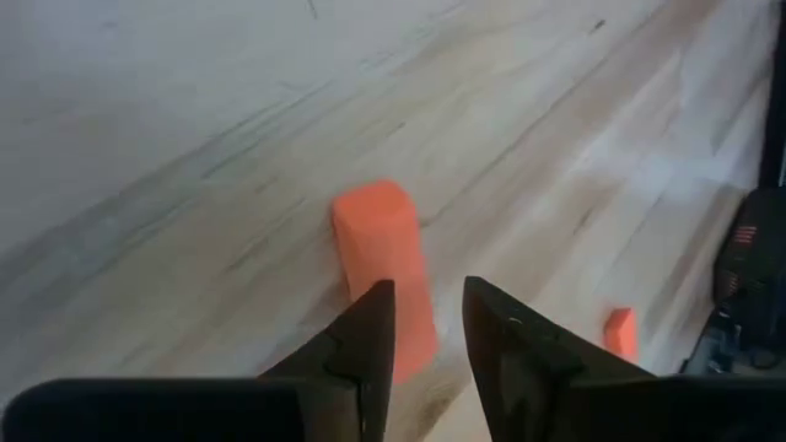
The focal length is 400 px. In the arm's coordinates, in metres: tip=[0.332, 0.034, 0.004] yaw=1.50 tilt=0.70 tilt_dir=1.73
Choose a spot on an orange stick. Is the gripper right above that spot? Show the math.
Orange stick: pixel (383, 273)
Going straight down, the gripper lands at: (408, 284)
Gap right in the picture ≈ -0.009 m
Gap up in the picture ≈ 0.005 m
Picture right, in the arm's axes = (cos(yaw), sin(yaw)) = (cos(1.50), sin(1.50)) = (0.071, 0.997)
Picture up, in the arm's axes = (-sin(yaw), cos(yaw)) = (-0.997, 0.071)
Move = gap right × picture right + gap up × picture up = -0.009 × (0.071, 0.997) + 0.005 × (-0.997, 0.071) = (-0.006, -0.009) m
New position = tip + move = (0.332, 0.034) + (-0.006, -0.009) = (0.326, 0.025) m
Distance to move = √((-0.006)² + (-0.009)²) = 0.011 m
Lined up (within 0.02 m)? 0.011 < 0.02, so yes
